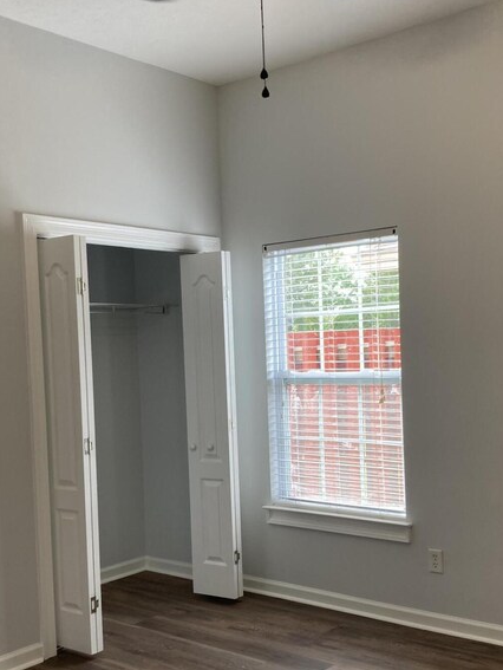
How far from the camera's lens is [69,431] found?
4.00 m

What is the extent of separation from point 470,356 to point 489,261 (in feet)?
1.54

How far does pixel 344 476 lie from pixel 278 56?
2394mm

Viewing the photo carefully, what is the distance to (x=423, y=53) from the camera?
431cm

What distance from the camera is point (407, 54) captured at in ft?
14.3

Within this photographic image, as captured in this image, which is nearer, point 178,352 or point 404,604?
point 404,604

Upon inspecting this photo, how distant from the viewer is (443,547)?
4167mm

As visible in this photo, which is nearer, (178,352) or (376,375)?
(376,375)

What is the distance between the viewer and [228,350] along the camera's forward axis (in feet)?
15.7

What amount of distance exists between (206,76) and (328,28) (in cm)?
98

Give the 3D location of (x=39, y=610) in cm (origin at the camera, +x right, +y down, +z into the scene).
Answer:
(-105, 136, 397)

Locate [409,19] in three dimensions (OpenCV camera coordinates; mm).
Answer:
(794, -1583, 4239)

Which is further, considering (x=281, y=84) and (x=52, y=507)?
(x=281, y=84)

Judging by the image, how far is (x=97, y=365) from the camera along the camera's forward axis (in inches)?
213

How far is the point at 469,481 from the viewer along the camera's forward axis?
13.4ft

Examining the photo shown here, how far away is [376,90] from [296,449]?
6.74 feet

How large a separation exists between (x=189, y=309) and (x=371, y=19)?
73.4 inches

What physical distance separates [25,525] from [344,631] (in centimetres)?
174

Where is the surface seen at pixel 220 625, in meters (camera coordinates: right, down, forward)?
(-0.17, 1.58, 4.37)

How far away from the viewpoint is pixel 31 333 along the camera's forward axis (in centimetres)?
402

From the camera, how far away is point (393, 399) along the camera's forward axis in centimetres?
439
